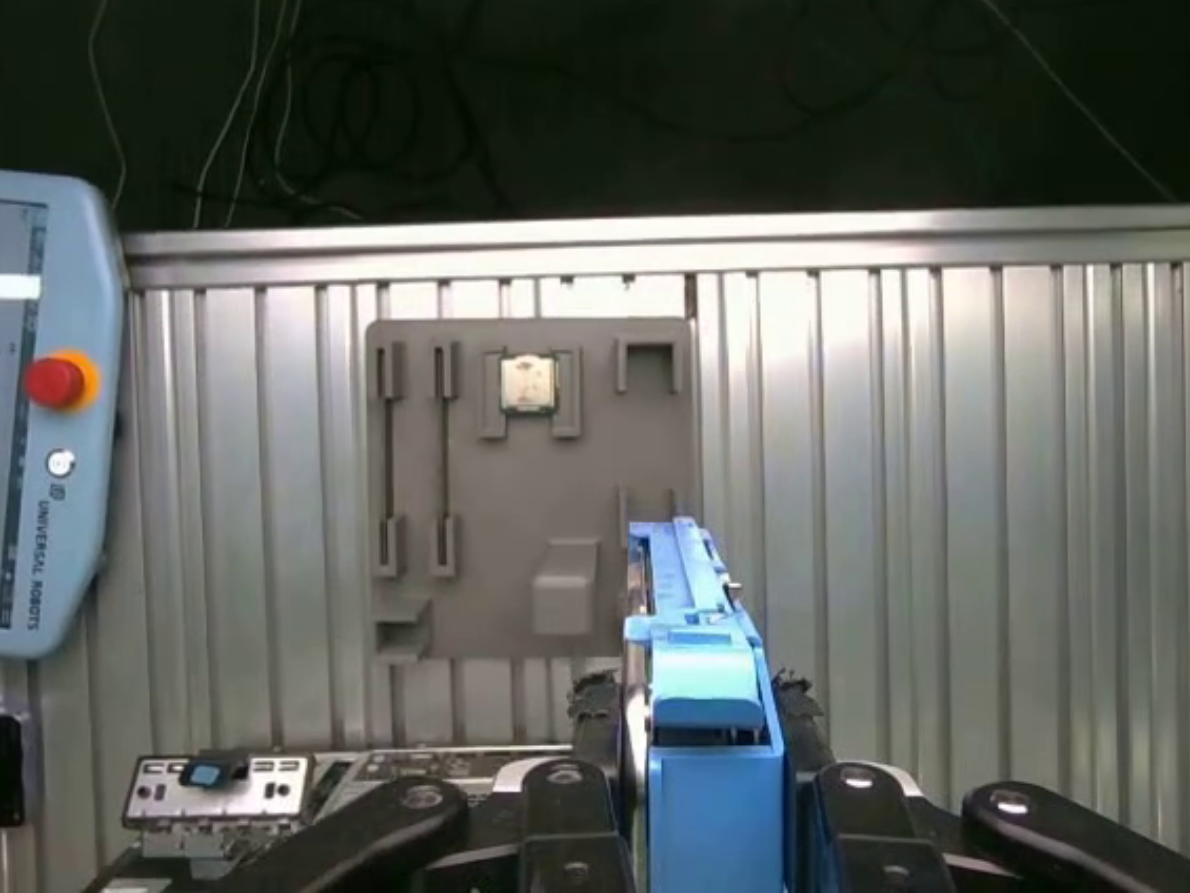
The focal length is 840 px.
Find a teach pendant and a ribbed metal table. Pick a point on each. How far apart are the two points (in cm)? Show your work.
Teach pendant: at (17, 453), depth ≈ 50.3 cm
Ribbed metal table: at (963, 517), depth ≈ 54.0 cm
Gap in the image plane ≈ 59.3 cm
Depth gap = 54.0 − 50.3 = 3.7 cm
Distance = √(gap in the image plane² + depth gap²) = √(59.3² + 3.7²) = 59.4 cm
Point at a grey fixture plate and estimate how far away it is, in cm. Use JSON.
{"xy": [531, 493], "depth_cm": 53.1}
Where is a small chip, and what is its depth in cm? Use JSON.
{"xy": [527, 380], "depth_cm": 51.7}
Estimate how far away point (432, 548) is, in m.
0.513
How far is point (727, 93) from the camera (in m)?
1.353
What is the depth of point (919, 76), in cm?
135.5
